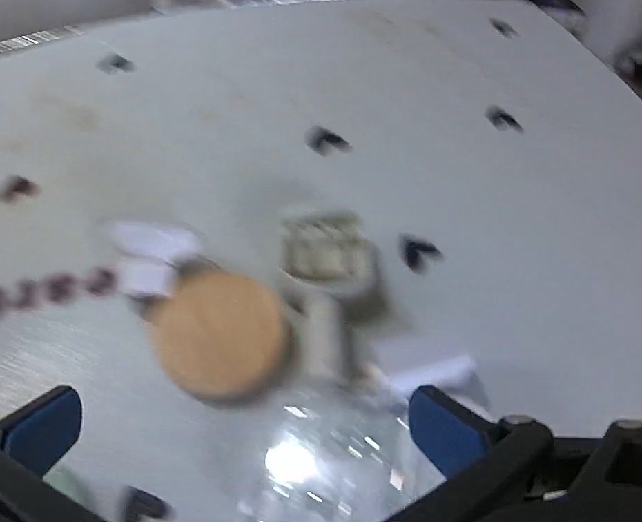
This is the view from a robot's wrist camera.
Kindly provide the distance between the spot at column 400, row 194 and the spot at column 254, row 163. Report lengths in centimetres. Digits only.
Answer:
10.6
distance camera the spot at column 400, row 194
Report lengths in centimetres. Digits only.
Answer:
35.3
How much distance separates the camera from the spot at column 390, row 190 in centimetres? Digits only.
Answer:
35.5
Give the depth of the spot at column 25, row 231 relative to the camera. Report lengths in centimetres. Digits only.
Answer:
31.3
